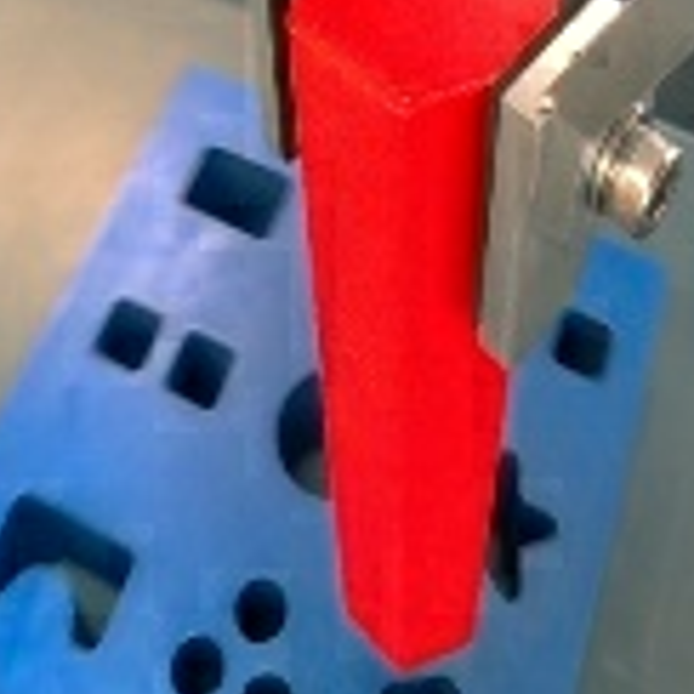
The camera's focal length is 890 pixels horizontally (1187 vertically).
Tell me the distance from the viewpoint to the surface at (611, 133). Use m.
0.115 m.
Let me know the depth of the surface at (304, 446). Use m.
0.377 m.
which one is more distant the surface at (651, 577) or the surface at (179, 65)
The surface at (179, 65).
Range to the surface at (162, 361), in m?
0.353 m.
